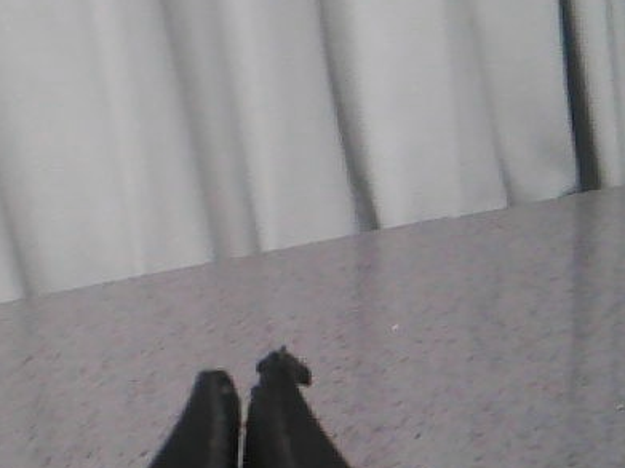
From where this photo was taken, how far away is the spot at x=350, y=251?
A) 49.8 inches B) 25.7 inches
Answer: B
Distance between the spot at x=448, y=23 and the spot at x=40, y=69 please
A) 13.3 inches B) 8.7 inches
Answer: A
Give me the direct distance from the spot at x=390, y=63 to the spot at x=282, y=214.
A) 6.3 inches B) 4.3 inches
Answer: A
